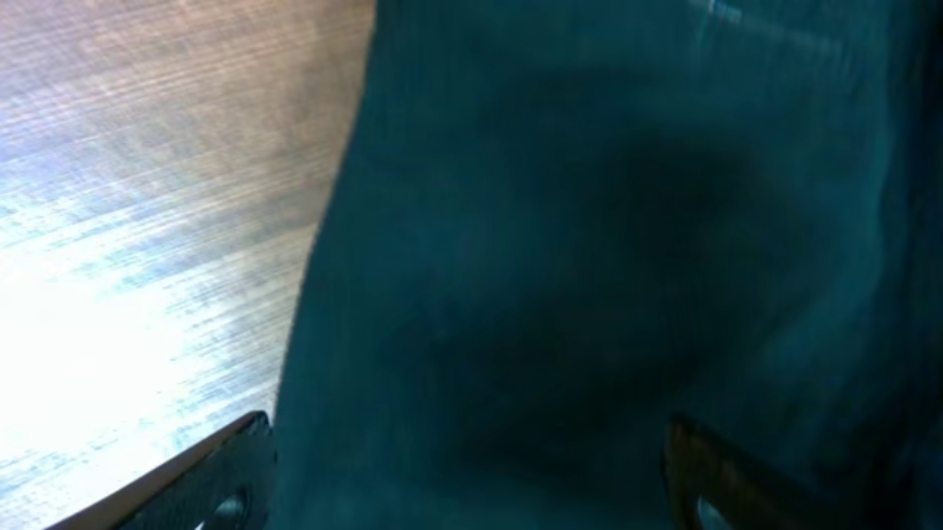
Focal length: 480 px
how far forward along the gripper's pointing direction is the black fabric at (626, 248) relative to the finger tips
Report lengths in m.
0.105 meters

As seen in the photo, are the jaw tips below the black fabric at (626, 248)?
yes

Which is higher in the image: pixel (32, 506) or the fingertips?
the fingertips

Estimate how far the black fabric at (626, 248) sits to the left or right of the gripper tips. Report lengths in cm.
right 6.2 centimeters

